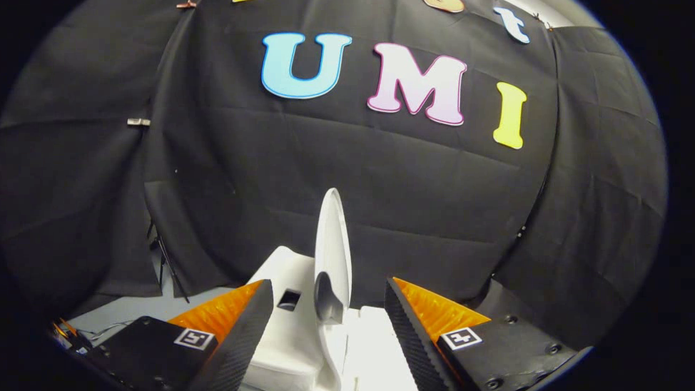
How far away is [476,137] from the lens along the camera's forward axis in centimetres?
78.2

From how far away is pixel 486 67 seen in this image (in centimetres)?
68.1

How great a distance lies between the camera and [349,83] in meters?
0.74

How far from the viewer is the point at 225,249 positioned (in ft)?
3.27

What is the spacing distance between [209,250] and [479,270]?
140.8cm

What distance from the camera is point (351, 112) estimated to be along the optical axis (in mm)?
782

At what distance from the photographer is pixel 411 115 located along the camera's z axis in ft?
2.55

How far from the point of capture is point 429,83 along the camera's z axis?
73.0 centimetres

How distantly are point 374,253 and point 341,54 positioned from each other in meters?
0.95

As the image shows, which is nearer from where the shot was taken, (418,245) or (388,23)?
(388,23)

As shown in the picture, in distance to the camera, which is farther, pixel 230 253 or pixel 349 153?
pixel 230 253

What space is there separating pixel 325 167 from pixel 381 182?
0.731ft

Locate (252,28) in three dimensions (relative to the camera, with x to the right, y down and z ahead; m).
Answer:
(-0.390, -0.809, 0.644)

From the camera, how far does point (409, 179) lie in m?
0.86

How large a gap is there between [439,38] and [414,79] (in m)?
0.28

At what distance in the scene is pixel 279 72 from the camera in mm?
725

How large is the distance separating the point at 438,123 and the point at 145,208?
1345mm

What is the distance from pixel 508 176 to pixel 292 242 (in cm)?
101.8

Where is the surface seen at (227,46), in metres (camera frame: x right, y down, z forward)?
(-0.501, -0.726, 0.664)

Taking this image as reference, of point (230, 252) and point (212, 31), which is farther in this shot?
point (230, 252)

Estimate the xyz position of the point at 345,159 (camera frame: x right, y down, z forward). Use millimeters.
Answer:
(-9, -153, 843)
